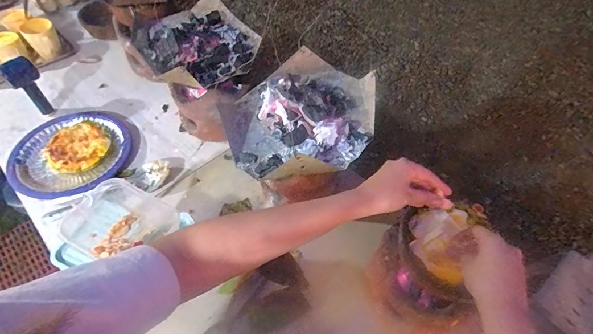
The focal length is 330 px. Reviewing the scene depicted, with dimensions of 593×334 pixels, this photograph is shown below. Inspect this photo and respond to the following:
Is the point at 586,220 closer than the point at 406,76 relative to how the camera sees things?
Yes

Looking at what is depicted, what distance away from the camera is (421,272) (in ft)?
1.563

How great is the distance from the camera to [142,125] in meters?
0.872

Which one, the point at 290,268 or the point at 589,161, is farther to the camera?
the point at 589,161

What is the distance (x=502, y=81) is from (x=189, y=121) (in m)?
2.224

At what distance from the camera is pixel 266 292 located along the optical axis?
24.48 inches

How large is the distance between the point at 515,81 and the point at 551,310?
1.697 m

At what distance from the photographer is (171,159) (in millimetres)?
796

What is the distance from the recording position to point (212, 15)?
0.766m

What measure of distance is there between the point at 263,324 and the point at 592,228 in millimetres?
1832

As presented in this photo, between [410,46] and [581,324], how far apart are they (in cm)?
200.6

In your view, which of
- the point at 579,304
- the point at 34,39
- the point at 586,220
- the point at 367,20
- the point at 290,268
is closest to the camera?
the point at 290,268

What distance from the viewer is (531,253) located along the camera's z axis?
1559 millimetres

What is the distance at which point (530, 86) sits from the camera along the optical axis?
216.2 cm

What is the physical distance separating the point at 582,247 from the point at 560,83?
1.188m

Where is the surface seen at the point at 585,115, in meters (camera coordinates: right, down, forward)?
(1.773, -0.312, 1.959)

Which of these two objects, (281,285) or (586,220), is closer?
(281,285)

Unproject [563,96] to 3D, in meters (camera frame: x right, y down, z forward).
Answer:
(1.726, -0.454, 2.068)

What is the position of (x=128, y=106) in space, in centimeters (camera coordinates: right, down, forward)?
(-46.2, -16.7, 90.9)

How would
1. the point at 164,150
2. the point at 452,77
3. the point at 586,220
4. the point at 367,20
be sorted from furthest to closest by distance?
1. the point at 367,20
2. the point at 452,77
3. the point at 586,220
4. the point at 164,150

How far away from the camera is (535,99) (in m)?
2.100

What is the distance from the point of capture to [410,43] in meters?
2.468

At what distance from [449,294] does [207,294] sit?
42.0cm
